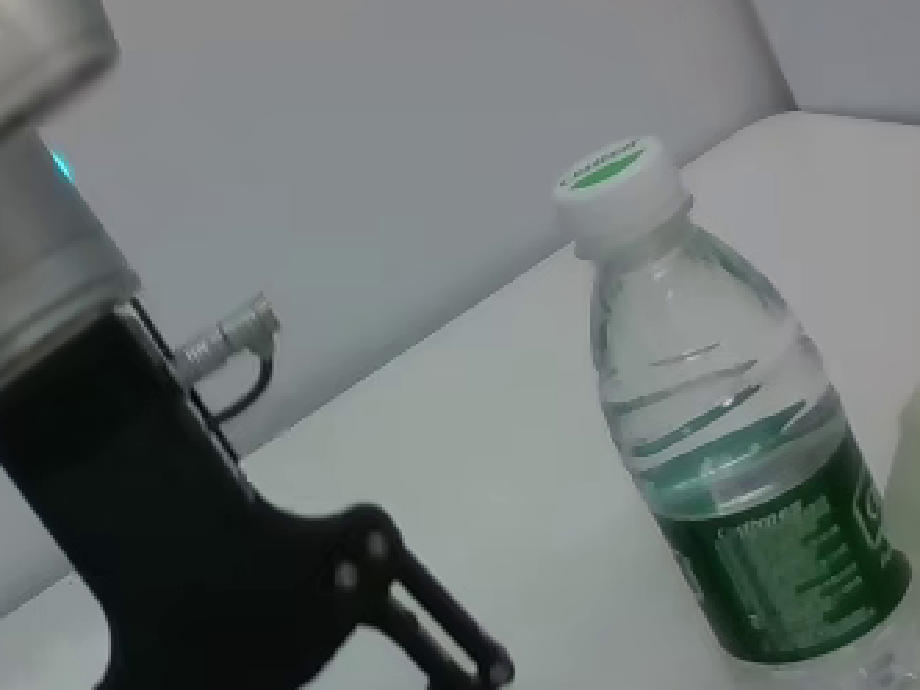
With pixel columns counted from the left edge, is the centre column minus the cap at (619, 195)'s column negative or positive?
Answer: negative
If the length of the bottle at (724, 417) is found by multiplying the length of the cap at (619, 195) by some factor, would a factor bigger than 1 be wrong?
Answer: no
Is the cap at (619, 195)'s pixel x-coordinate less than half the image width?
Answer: no
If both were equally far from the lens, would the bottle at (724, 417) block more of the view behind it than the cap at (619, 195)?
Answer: yes
